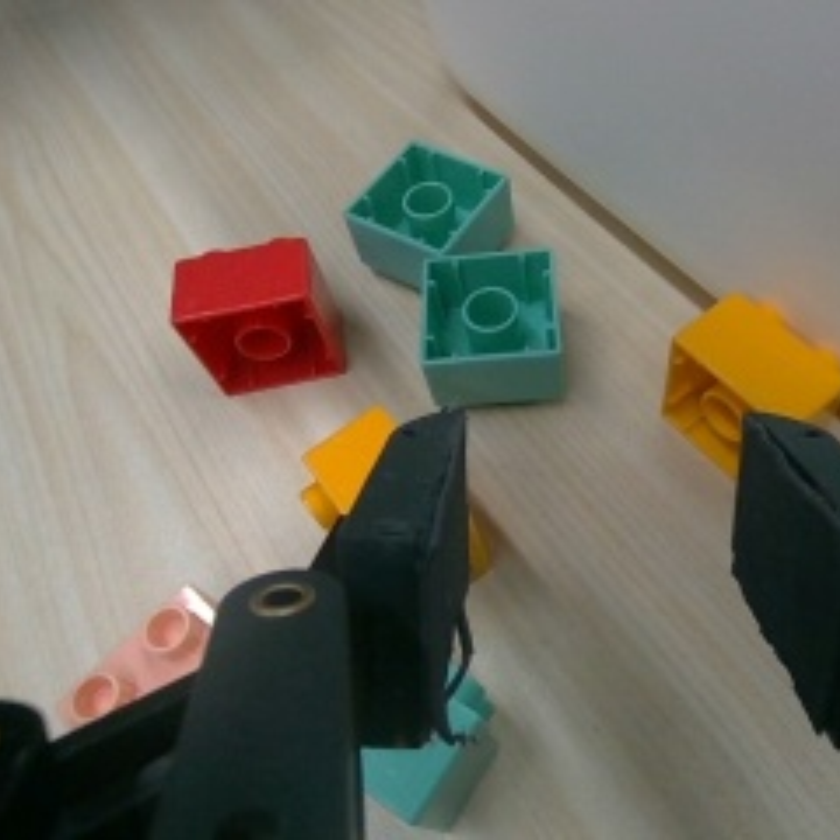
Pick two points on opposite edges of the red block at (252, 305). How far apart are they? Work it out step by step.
Physical span: about 3.6 cm
Edge pixels: (241, 249), (269, 387)
Apparent span = sqrt((269 - 241)^2 + (387 - 249)^2) = 141 px
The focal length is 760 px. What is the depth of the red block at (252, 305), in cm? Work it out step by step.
Depth = focal length * physical span / apparent span = 760 * 3.6 / 141 = 19.4 cm
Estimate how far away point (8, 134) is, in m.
0.26
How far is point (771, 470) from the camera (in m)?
0.09
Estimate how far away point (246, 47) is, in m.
0.27
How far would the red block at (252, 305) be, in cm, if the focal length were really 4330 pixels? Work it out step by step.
Depth = focal length * physical span / apparent span = 4330 * 3.6 / 141 = 110.6 cm
